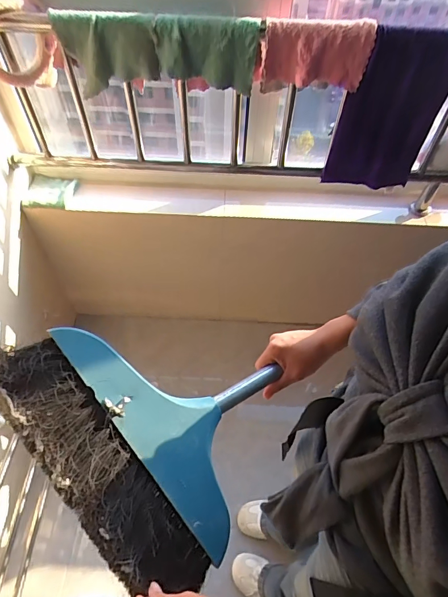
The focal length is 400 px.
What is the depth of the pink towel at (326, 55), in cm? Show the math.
Edges: (261, 52), (371, 54)
Actual span ≈ 22.7 cm
Span in the image = √((371 − 261)² + (54 − 52)²) = 110 px
Distance from the camera = focal length × actual span ÷ span in the image = 400 × 22.7 ÷ 110 = 82.5 cm
